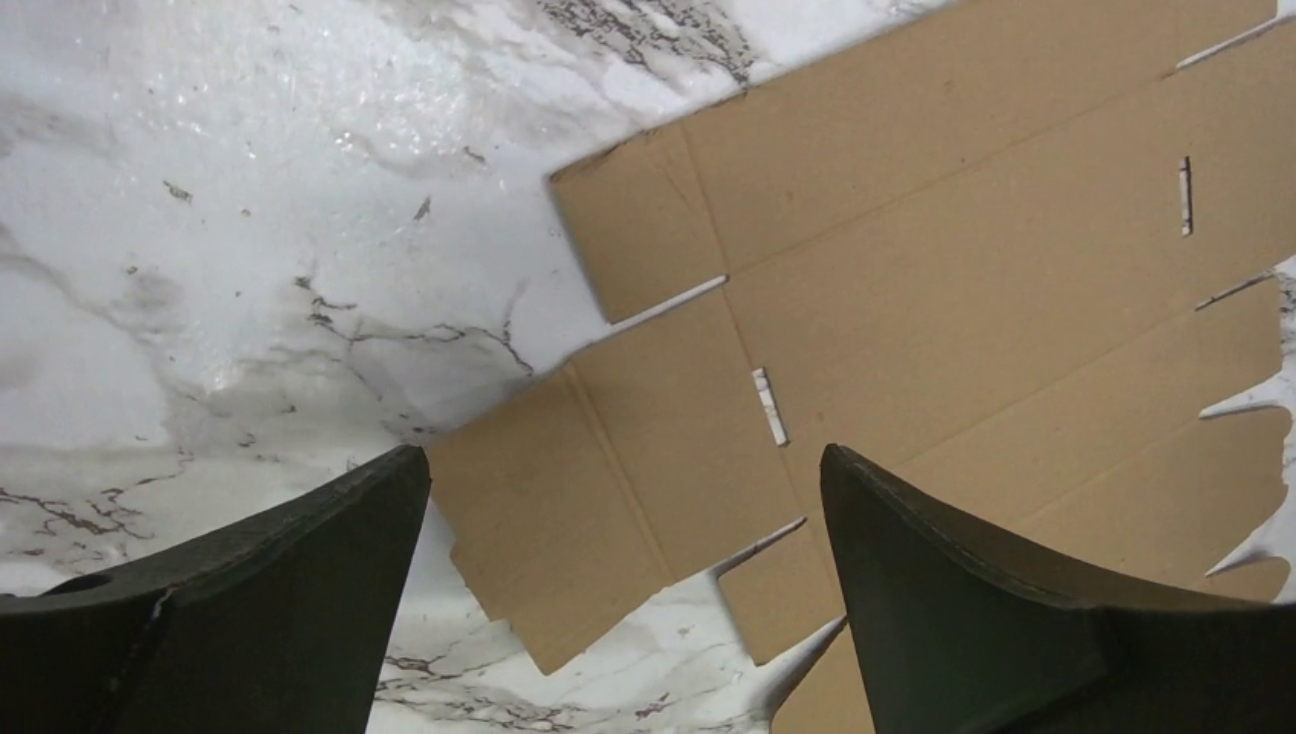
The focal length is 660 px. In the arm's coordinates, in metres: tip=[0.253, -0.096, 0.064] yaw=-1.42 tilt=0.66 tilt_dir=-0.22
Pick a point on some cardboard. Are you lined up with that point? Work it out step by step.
Cardboard: pixel (946, 214)
Going straight down, the gripper lands at: (579, 394)
Error right in the picture ≈ 0.122 m
Error up in the picture ≈ 0.052 m
Picture right, in the arm's axes = (cos(yaw), sin(yaw)) = (cos(-1.42), sin(-1.42)) = (0.150, -0.989)
Picture up, in the arm's axes = (-sin(yaw), cos(yaw)) = (0.989, 0.150)
Move = error right × picture right + error up × picture up = 0.122 × (0.150, -0.989) + 0.052 × (0.989, 0.150) = (0.070, -0.113) m
Goal = tip + move = (0.253, -0.096) + (0.070, -0.113) = (0.323, -0.209) m
Distance to move = √(0.070² + (-0.113)²) = 0.133 m
Lined up (within 0.02 m)? 0.133 ≥ 0.02, so no
